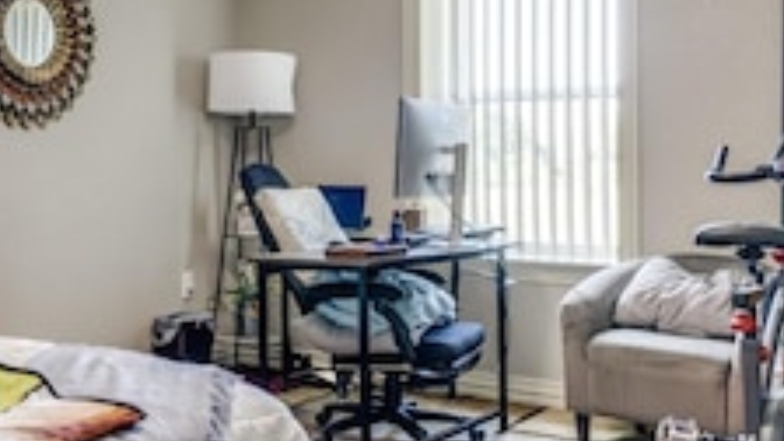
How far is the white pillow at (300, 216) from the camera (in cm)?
391.0
